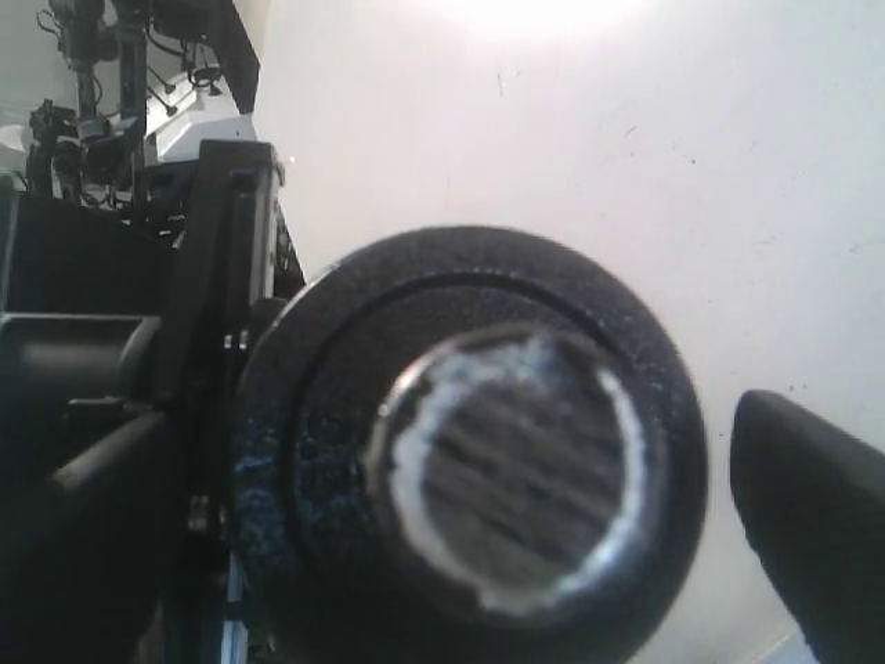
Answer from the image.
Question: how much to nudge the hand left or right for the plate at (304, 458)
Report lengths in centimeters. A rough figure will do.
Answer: 2 centimeters to the left.

